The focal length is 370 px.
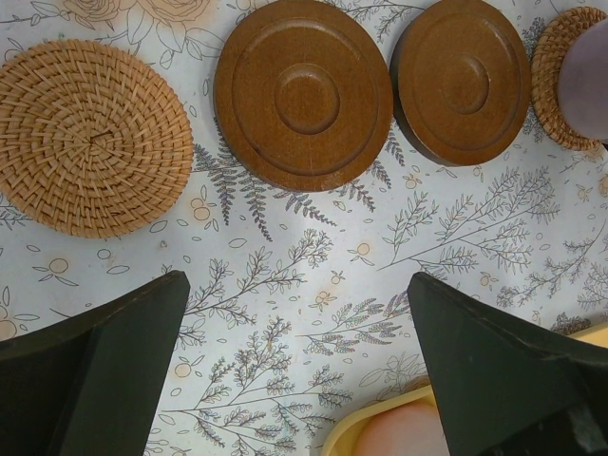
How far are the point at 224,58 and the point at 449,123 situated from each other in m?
0.15

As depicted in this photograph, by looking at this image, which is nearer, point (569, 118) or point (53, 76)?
point (53, 76)

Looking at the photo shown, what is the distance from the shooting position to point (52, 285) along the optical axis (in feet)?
0.63

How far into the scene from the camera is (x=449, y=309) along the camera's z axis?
0.11m

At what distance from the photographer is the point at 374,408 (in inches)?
9.71

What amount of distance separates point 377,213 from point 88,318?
0.19 meters

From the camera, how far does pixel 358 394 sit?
25.6 cm

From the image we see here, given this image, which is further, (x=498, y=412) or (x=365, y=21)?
(x=365, y=21)

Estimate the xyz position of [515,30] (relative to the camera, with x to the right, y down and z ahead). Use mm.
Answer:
(144, -140, 252)

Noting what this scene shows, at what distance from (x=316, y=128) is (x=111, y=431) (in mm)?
180

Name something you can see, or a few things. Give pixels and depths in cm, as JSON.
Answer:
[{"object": "woven coaster", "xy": [544, 80], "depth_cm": 27.3}]

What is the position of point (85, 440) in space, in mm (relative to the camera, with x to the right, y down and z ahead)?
(-50, 47, 82)

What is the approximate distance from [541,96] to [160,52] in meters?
0.27

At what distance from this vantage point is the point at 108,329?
0.09 metres

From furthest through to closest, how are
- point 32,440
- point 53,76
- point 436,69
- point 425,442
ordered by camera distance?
point 436,69 > point 425,442 > point 53,76 > point 32,440

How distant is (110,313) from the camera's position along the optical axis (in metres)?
0.10

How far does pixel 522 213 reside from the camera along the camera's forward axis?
11.23 inches

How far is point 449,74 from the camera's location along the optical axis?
24.6 centimetres
